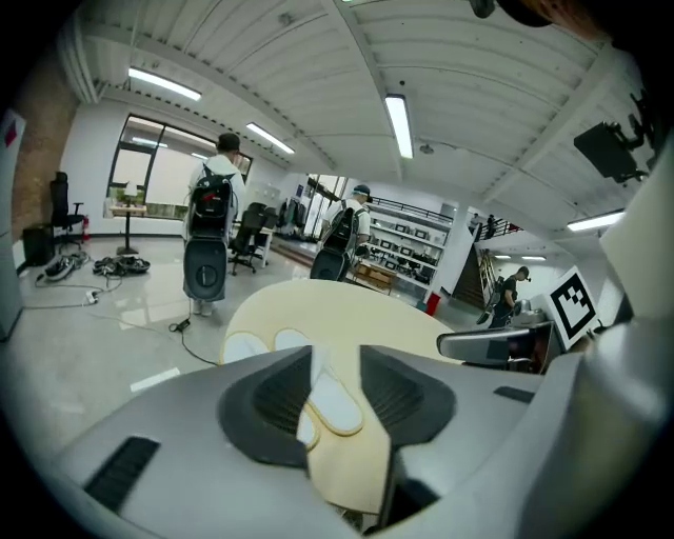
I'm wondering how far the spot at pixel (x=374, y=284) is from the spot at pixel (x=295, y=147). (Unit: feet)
12.6 ft.

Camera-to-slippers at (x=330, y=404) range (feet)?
0.7 ft.

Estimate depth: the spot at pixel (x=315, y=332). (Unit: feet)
1.4 ft.

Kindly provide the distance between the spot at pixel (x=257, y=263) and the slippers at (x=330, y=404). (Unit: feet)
10.6 ft.

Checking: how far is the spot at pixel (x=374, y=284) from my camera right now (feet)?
10.1 ft.

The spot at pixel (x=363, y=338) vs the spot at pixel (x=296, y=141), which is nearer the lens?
The spot at pixel (x=363, y=338).

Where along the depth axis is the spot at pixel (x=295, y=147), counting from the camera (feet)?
11.2 ft.

